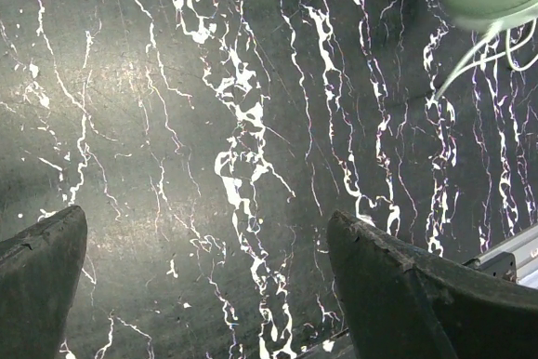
how much further forward from the fingertips to the ear cup seen at x=475, y=3
(a) 1428 millimetres (b) 836 millimetres (c) 286 millimetres (d) 489 millimetres
Answer: c
What direction, left or right, puts the gripper in line with the ear cup seen at x=475, y=3?
(a) left (b) right
Answer: b
